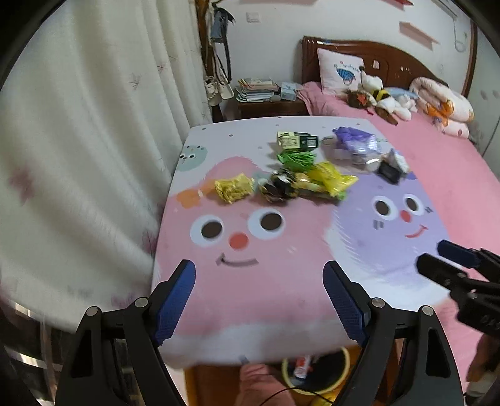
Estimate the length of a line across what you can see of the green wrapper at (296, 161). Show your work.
Actual span ≈ 8.5 cm
Edge pixels: (278, 161), (315, 162)
Apparent span = √((315 − 278)² + (162 − 161)²) = 37 px
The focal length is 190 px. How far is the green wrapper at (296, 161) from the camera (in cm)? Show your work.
Depth = focal length × actual span / apparent span = 190 × 8.5 / 37 = 43.6 cm
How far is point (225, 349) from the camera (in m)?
0.246
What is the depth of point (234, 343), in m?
0.252
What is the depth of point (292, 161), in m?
0.422
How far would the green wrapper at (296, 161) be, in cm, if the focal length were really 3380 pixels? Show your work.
Depth = focal length × actual span / apparent span = 3380 × 8.5 / 37 = 776.5 cm
